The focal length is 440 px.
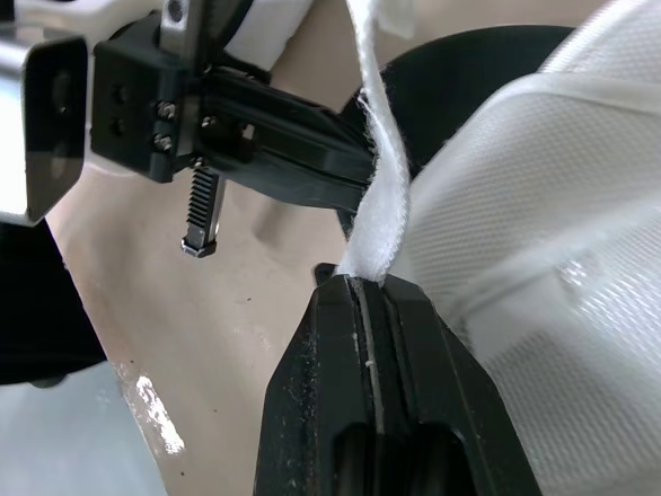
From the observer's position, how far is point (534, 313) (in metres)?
0.095

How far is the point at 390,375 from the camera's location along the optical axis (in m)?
0.062

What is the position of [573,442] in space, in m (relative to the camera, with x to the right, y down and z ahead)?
(0.045, 0.036, 0.081)

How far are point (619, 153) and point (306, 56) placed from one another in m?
0.134

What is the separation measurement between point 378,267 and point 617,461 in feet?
0.174

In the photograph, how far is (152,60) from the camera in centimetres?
12.1

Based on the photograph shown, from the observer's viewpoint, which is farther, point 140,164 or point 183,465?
point 183,465

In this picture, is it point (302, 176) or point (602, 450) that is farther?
point (302, 176)

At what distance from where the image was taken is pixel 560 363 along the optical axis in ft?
0.292

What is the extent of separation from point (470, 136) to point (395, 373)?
0.218 feet

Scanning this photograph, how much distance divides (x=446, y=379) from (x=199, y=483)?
7.65 inches

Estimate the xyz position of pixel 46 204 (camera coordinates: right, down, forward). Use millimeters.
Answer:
(-69, -11, 106)

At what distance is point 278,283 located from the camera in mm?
188

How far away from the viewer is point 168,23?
0.413 feet

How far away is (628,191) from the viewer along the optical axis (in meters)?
0.094

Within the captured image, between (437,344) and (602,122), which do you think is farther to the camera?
(602,122)

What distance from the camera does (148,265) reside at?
0.246 metres

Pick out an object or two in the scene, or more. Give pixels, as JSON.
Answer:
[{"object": "thin white strap", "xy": [382, 187]}]
